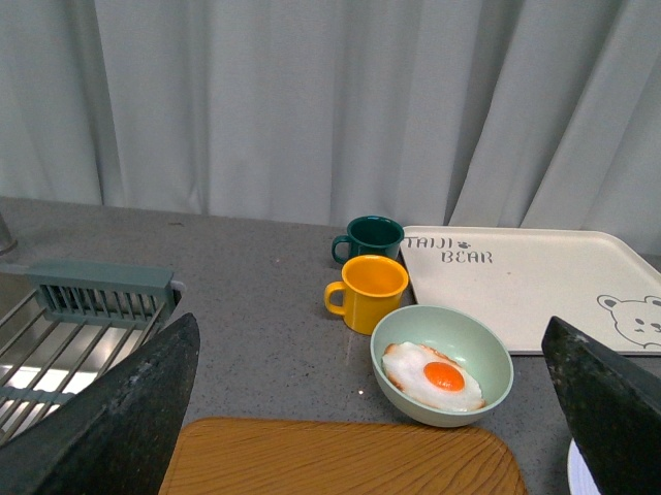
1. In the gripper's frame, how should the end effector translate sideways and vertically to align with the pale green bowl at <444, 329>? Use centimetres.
right by 11.4 centimetres, then down by 22.6 centimetres
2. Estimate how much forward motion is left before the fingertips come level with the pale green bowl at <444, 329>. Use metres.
about 0.265 metres
